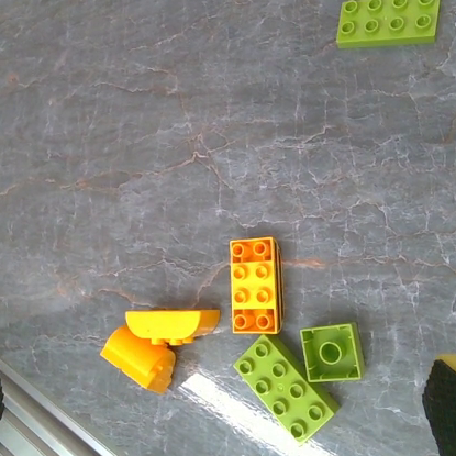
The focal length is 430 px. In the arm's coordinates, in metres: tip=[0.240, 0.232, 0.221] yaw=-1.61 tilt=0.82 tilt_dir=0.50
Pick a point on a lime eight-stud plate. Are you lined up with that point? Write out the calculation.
Lime eight-stud plate: at (389, 19)
Where the gripper would land if it went straight down: (367, 331)
Offset right in the image ≈ 0.032 m
Offset up in the image ≈ 0.207 m
Image right, in the arm's axes = (cos(yaw), sin(yaw)) = (cos(-1.61), sin(-1.61)) = (-0.039, -0.999)
Image up, in the arm's axes = (-sin(yaw), cos(yaw)) = (0.999, -0.039)
Move = offset right * image right + offset up * image up = 0.032 * (-0.039, -0.999) + 0.207 * (0.999, -0.039) = (0.206, -0.040) m
New position = tip + move = (0.240, 0.232) + (0.206, -0.040) = (0.446, 0.192) m
Distance to move = sqrt(0.206^2 + (-0.040)^2) = 0.210 m
Lined up (within 0.02 m)? 0.210 >= 0.02, so no
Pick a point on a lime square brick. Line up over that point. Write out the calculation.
Lime square brick: at (332, 351)
Where the gripper would land if it went straight down: (367, 331)
Offset right in the image ≈ -0.020 m
Offset up in the image ≈ -0.011 m
Image right, in the arm's axes = (cos(yaw), sin(yaw)) = (cos(-1.61), sin(-1.61)) = (-0.039, -0.999)
Image up, in the arm's axes = (-sin(yaw), cos(yaw)) = (0.999, -0.039)
Move = offset right * image right + offset up * image up = -0.020 * (-0.039, -0.999) + (-0.011) * (0.999, -0.039) = (-0.010, 0.020) m
New position = tip + move = (0.240, 0.232) + (-0.010, 0.020) = (0.230, 0.252) m
Distance to move = sqrt((-0.010)^2 + 0.020^2) = 0.022 m
Already lined up (within 0.02 m)? 0.022 >= 0.02, so no
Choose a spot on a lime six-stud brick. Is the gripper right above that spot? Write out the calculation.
Lime six-stud brick: at (286, 387)
Where the gripper would land if it went straight down: (367, 331)
Offset right in the image ≈ -0.048 m
Offset up in the image ≈ -0.034 m
Image right, in the arm's axes = (cos(yaw), sin(yaw)) = (cos(-1.61), sin(-1.61)) = (-0.039, -0.999)
Image up, in the arm's axes = (-sin(yaw), cos(yaw)) = (0.999, -0.039)
Move = offset right * image right + offset up * image up = -0.048 * (-0.039, -0.999) + (-0.034) * (0.999, -0.039) = (-0.032, 0.049) m
New position = tip + move = (0.240, 0.232) + (-0.032, 0.049) = (0.208, 0.281) m
Distance to move = sqrt((-0.032)^2 + 0.049^2) = 0.059 m
Lined up (within 0.02 m)? 0.059 >= 0.02, so no
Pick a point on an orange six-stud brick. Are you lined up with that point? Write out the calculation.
Orange six-stud brick: at (254, 284)
Where the gripper would land if it went straight down: (367, 331)
Offset right in the image ≈ -0.067 m
Offset up in the image ≈ 0.030 m
Image right, in the arm's axes = (cos(yaw), sin(yaw)) = (cos(-1.61), sin(-1.61)) = (-0.039, -0.999)
Image up, in the arm's axes = (-sin(yaw), cos(yaw)) = (0.999, -0.039)
Move = offset right * image right + offset up * image up = -0.067 * (-0.039, -0.999) + 0.030 * (0.999, -0.039) = (0.033, 0.066) m
New position = tip + move = (0.240, 0.232) + (0.033, 0.066) = (0.273, 0.298) m
Distance to move = sqrt(0.033^2 + 0.066^2) = 0.074 m
Lined up (within 0.02 m)? 0.074 >= 0.02, so no
